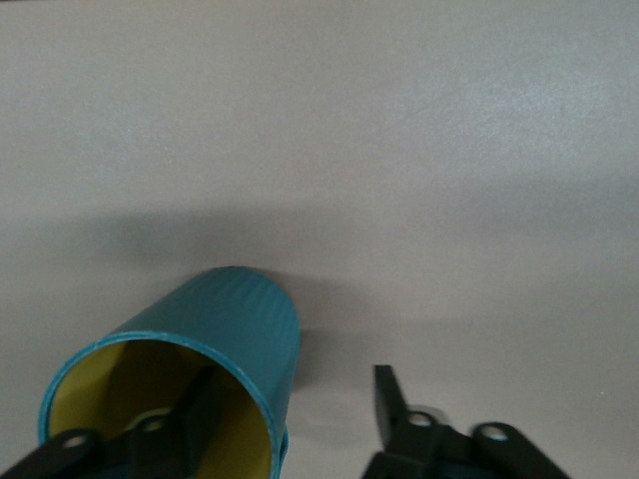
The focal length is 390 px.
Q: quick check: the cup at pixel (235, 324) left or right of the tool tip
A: left
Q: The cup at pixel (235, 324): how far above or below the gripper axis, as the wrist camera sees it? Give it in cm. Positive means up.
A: 2.9
